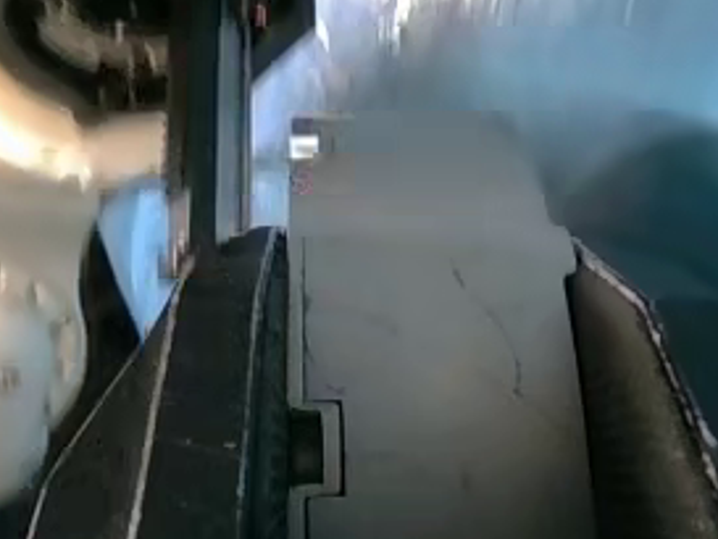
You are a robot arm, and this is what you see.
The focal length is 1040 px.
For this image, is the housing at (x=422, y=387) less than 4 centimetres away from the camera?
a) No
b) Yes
a

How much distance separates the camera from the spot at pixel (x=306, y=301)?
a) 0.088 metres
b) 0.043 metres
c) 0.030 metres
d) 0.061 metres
a

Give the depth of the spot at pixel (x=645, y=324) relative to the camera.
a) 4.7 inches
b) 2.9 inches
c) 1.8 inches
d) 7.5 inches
b

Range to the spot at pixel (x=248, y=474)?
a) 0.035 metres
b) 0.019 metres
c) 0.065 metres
c

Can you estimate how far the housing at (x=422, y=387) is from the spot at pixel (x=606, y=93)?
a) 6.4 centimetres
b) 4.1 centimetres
a

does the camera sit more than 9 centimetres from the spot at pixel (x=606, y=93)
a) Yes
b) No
a

